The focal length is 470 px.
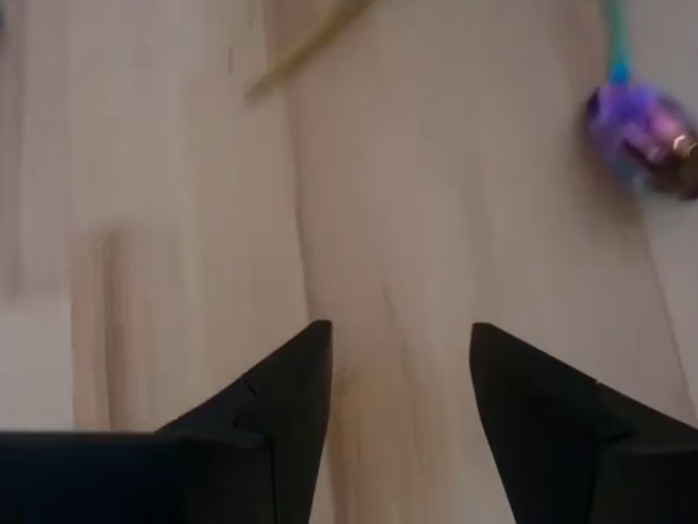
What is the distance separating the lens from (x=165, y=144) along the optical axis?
0.203 meters

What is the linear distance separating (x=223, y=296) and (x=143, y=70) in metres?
0.109

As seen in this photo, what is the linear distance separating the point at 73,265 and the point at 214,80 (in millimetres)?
97

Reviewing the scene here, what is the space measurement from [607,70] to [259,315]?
18.2 centimetres

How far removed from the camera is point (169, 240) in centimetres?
19.3

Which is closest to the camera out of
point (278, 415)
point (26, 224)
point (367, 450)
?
point (278, 415)

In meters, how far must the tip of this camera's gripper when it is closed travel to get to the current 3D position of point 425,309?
0.076

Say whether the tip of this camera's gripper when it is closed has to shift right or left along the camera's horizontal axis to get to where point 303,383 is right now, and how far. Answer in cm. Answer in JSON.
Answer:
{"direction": "left", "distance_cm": 2.1}

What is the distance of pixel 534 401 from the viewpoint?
0.074m

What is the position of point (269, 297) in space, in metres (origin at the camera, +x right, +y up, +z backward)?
(-0.031, -0.014, -0.187)

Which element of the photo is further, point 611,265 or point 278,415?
point 611,265

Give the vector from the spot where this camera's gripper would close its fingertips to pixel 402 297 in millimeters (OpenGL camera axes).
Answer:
(7, 6, -75)

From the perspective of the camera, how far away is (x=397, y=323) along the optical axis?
0.182m

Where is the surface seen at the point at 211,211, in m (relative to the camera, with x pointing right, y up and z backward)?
(-0.056, 0.021, -0.195)

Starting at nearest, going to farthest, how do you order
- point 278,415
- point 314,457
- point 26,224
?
point 278,415
point 314,457
point 26,224

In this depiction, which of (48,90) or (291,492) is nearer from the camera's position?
(291,492)

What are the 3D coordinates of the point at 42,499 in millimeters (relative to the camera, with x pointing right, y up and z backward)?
(-23, -18, -36)

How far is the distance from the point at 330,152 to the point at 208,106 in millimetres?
57

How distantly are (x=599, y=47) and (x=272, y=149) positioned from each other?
15.1 cm

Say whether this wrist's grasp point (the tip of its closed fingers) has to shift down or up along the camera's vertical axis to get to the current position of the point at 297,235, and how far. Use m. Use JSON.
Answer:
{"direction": "up", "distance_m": 0.031}

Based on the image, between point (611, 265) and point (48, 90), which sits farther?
point (48, 90)

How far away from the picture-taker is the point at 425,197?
7.59 inches

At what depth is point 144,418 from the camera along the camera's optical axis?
0.178 m

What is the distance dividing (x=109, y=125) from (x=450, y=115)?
0.146 metres

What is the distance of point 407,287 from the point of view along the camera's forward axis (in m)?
0.185

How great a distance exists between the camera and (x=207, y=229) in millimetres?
194

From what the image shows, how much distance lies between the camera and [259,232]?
0.193 m
